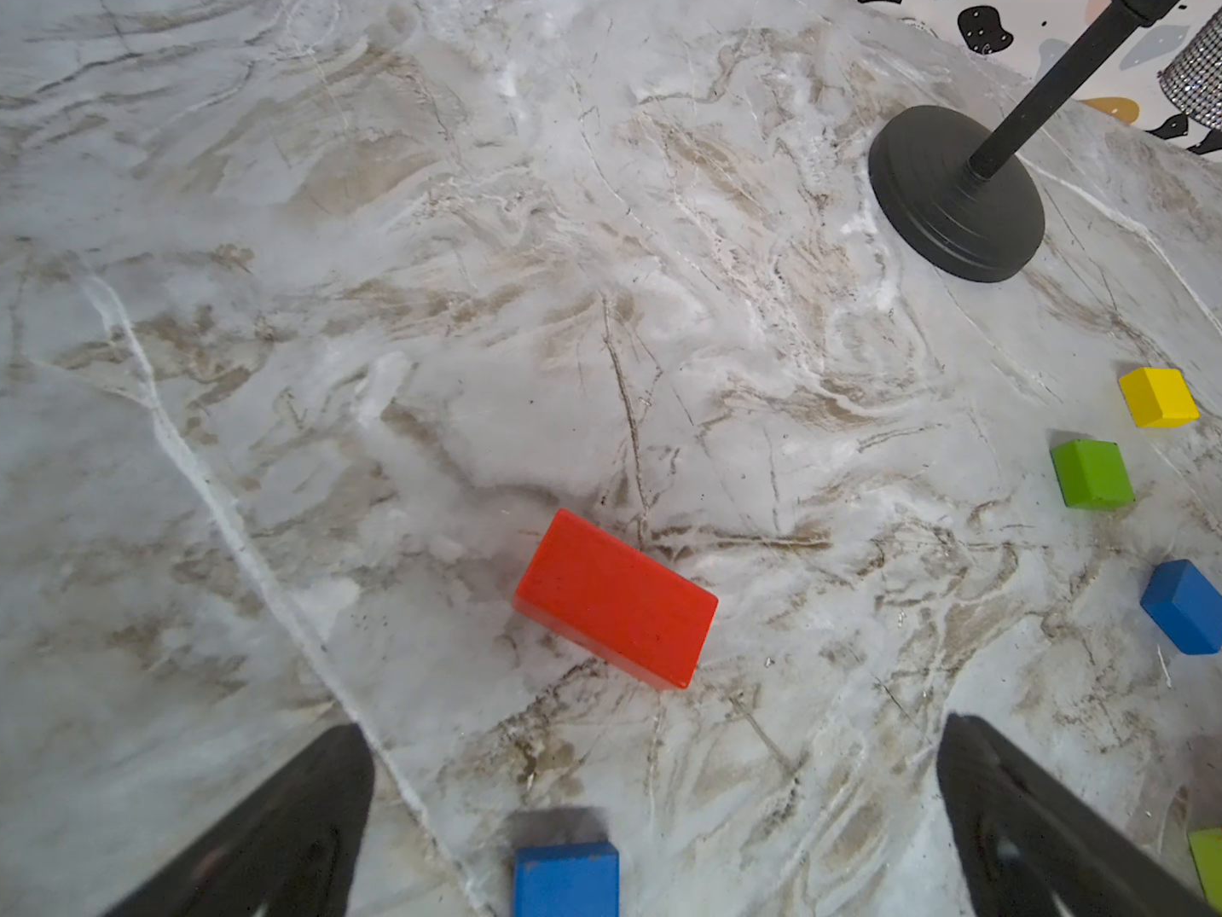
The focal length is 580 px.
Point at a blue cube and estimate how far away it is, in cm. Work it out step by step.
Location: (568, 877)
Edges: (513, 878), (619, 878)
Size in pixels = 619 − 513 = 106 px
Actual size ≈ 3.0 cm
Depth = focal length × actual size ÷ size in pixels = 580 × 3.0 ÷ 106 = 16.4 cm
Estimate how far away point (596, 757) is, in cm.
19.2
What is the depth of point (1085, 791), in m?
0.239
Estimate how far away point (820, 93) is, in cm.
35.6
